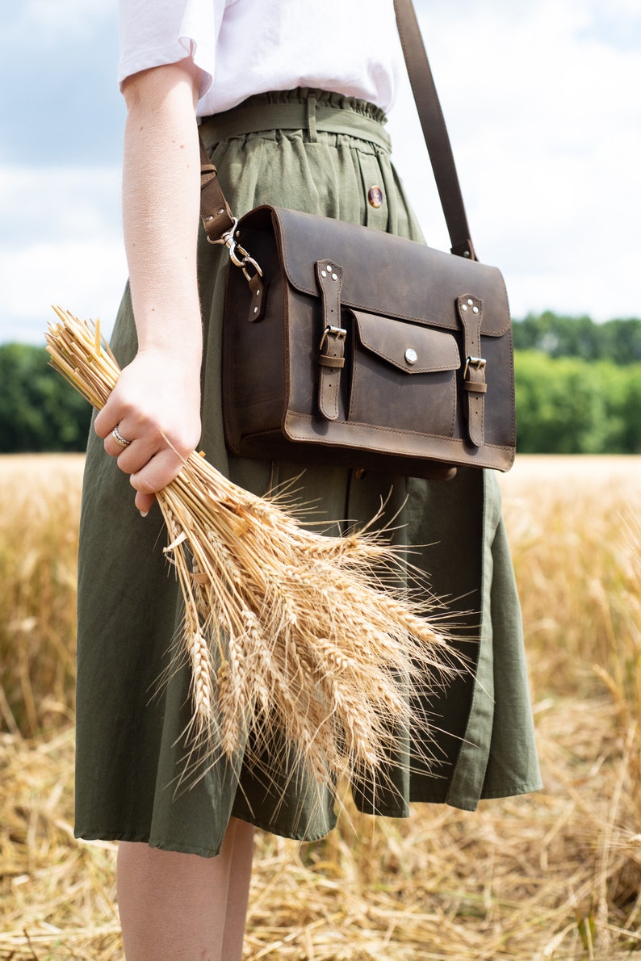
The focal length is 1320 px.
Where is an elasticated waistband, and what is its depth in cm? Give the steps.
Location: (298, 117)
Edge pixels: (202, 119), (384, 115)
Apparent size = sqrt((384 - 202)^2 + (119 - 115)^2) = 182 px
True size: about 16.5 cm
Distance from the camera = focal length * true size / apparent size = 1320 * 16.5 / 182 = 119.7 cm
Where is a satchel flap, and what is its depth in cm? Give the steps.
Location: (383, 269)
Edge pixels: (240, 223), (509, 312)
Apparent size = sqrt((509 - 240)^2 + (312 - 223)^2) = 283 px
True size: about 25.3 cm
Distance from the camera = focal length * true size / apparent size = 1320 * 25.3 / 283 = 118.0 cm
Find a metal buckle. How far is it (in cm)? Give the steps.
Location: (237, 251)
Edge pixels: (223, 233), (260, 276)
Apparent size = sqrt((260 - 223)^2 + (276 - 233)^2) = 57 px
True size: about 4.7 cm
Distance from the camera = focal length * true size / apparent size = 1320 * 4.7 / 57 = 108.8 cm
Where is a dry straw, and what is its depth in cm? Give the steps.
Location: (281, 616)
Edge pixels: (50, 324), (404, 762)
Apparent size = sqrt((404 - 50)^2 + (762 - 324)^2) = 563 px
True size: about 44.7 cm
Distance from the camera = focal length * true size / apparent size = 1320 * 44.7 / 563 = 104.8 cm
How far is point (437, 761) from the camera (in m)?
1.268
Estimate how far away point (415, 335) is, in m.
1.179
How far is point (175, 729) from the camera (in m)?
1.084
